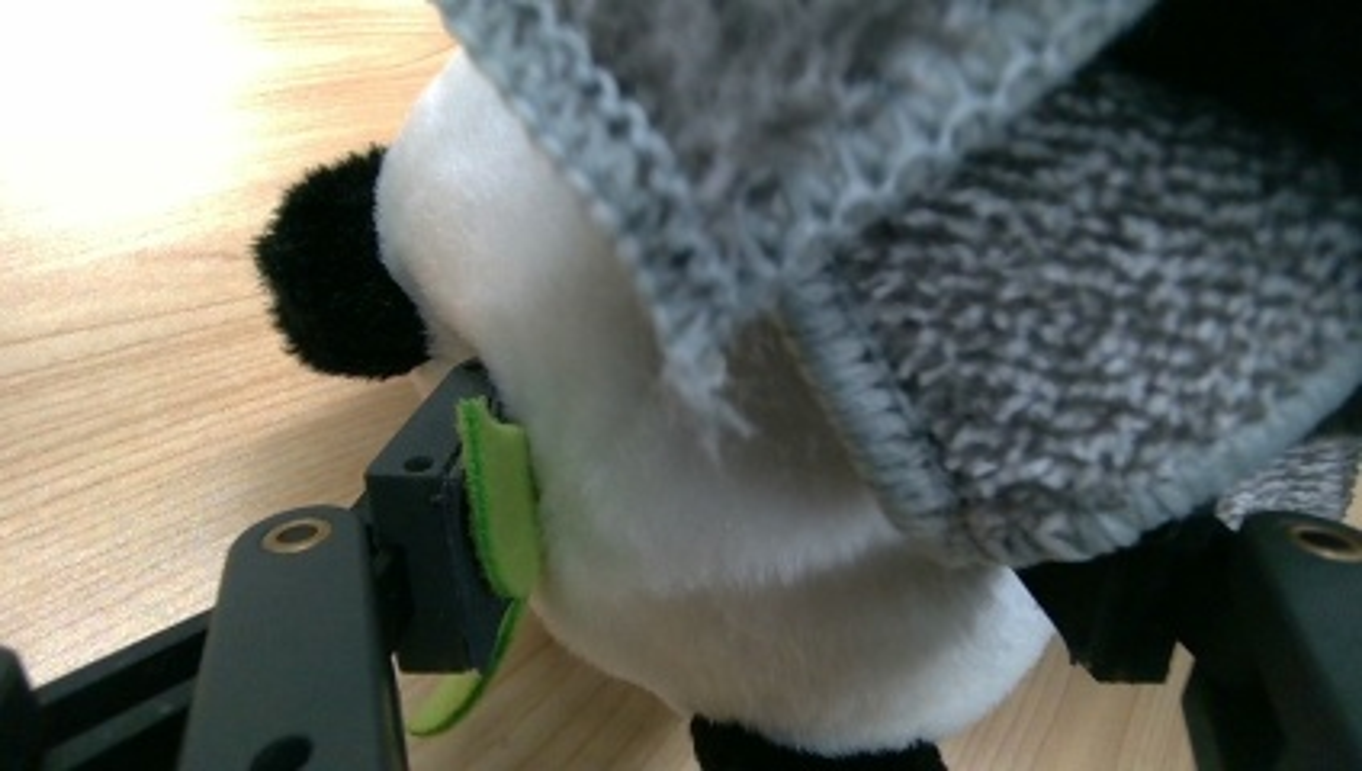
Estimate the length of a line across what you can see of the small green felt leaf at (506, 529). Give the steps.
True span ≈ 2.3 cm
Endpoints: (489, 409), (516, 597)
Apparent span = √((516 − 489)² + (597 − 409)²) = 190 px
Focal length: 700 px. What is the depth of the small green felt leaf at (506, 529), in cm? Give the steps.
Distance = focal length × true span / apparent span = 700 × 2.3 / 190 = 8.5 cm
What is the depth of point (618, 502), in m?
0.083
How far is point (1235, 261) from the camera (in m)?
0.062
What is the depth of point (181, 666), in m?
0.066
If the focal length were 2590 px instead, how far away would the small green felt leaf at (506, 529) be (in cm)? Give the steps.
Distance = focal length × true span / apparent span = 2590 × 2.3 / 190 = 31.4 cm
